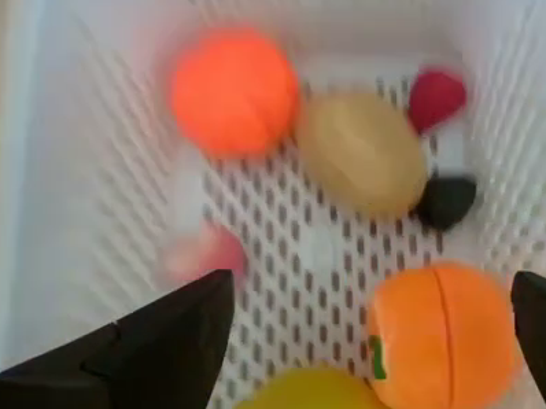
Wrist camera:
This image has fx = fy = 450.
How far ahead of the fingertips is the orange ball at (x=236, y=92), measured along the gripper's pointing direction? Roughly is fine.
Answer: 0.07 m or so.
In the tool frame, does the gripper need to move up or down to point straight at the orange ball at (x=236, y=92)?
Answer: You'd move up.
